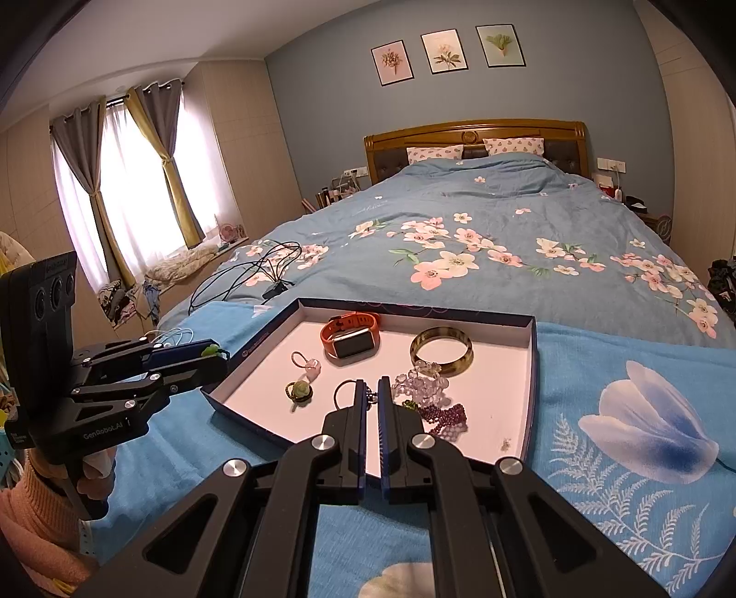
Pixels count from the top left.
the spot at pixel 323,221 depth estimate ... 1.2 m
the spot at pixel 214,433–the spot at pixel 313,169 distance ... 2.9 m
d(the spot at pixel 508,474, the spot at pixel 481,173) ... 1.8 m
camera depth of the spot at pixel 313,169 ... 2.6 m
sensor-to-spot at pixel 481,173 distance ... 1.5 m
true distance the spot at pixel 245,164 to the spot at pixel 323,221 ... 1.6 m
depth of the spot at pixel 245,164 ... 2.1 m
